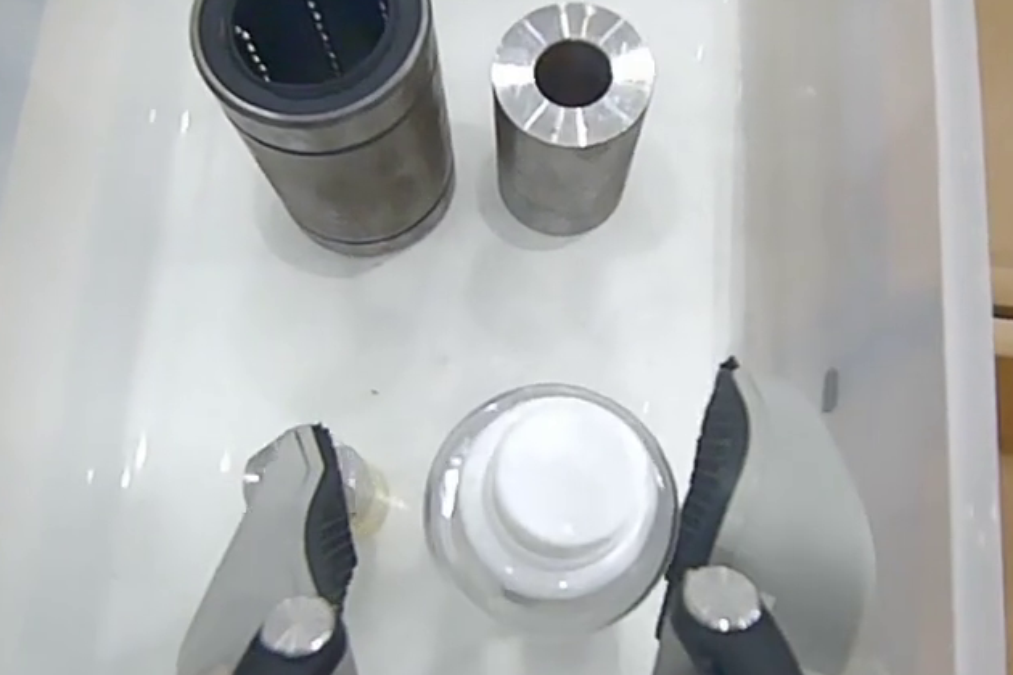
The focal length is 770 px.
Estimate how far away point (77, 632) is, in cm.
20.5
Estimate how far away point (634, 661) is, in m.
0.21
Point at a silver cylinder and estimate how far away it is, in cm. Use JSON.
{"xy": [571, 116], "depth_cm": 17.7}
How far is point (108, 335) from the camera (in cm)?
21.9
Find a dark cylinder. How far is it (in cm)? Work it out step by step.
Location: (325, 95)
Endpoints: (245, 141), (433, 24)
Size in the image = √((433 - 245)² + (141 - 24)²) = 221 px
Physical size ≈ 4.7 cm
Depth = focal length · physical size / size in the image = 770 · 4.7 / 221 = 16.4 cm
